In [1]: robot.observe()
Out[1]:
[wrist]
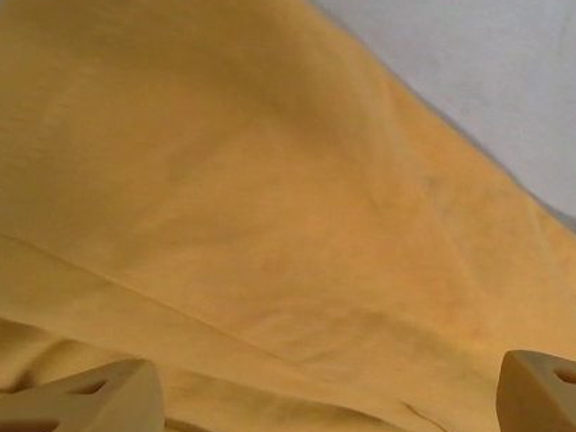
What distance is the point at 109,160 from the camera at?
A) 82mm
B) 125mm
B
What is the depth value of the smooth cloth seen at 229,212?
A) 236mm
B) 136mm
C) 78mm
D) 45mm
B
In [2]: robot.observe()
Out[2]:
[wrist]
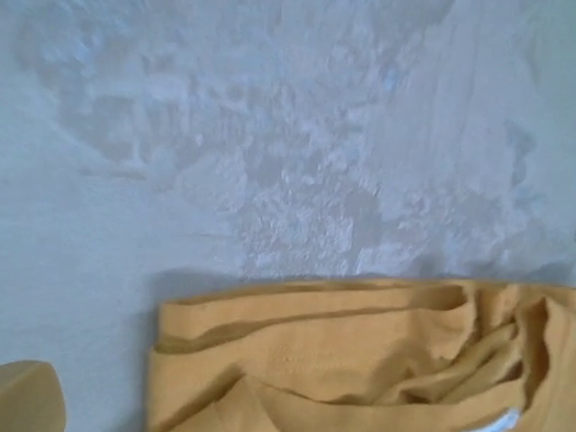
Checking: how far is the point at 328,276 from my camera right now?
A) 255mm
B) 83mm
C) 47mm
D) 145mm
A
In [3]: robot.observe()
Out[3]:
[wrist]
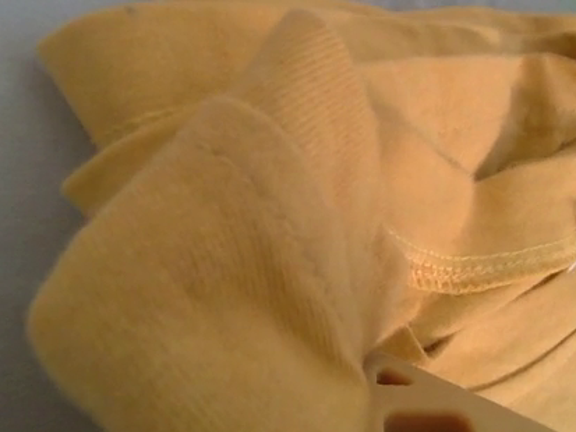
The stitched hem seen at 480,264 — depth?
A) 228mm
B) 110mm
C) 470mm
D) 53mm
B
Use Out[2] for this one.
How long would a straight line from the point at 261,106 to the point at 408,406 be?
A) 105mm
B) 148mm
B
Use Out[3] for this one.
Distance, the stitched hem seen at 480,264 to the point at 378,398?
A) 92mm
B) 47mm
B
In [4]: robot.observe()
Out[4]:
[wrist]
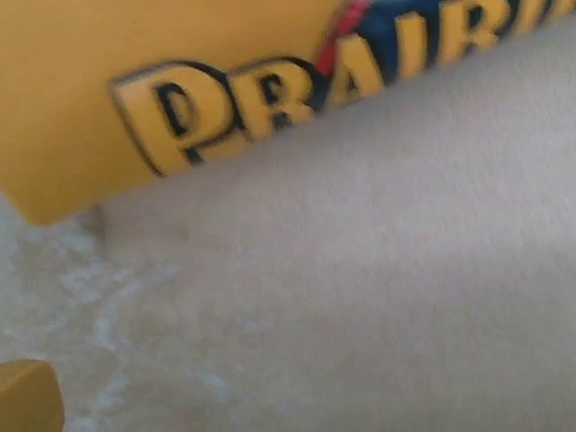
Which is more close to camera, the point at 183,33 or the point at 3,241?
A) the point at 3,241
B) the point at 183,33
B
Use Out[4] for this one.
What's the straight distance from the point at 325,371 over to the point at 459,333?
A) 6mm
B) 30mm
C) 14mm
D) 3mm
B
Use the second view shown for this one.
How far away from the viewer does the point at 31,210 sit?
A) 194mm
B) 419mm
A
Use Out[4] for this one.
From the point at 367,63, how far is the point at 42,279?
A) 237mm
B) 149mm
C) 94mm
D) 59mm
C
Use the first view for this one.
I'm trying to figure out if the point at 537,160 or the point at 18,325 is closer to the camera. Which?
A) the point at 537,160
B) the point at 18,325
B
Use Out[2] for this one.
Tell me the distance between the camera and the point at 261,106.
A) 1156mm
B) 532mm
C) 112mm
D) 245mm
D
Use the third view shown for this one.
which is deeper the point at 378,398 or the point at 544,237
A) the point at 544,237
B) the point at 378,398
A
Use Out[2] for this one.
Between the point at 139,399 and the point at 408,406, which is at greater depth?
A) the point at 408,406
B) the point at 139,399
A
